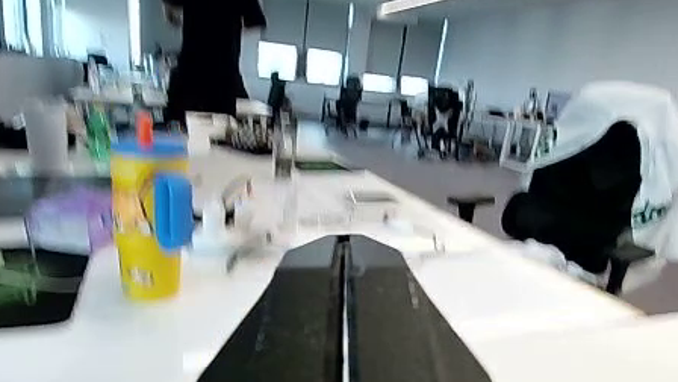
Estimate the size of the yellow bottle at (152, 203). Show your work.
Real size ≈ 20.1 cm
Opposite edges: (149, 135), (157, 297)
Size in the image = √((157 − 149)² + (297 − 135)²) = 162 px
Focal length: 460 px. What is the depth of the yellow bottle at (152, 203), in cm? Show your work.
Depth = focal length × real size / size in the image = 460 × 20.1 / 162 = 57.1 cm
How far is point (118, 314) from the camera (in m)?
0.544
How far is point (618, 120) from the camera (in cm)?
153.4
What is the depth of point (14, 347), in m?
0.470
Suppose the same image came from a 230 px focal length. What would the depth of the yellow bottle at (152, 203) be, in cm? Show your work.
Depth = focal length × real size / size in the image = 230 × 20.1 / 162 = 28.5 cm
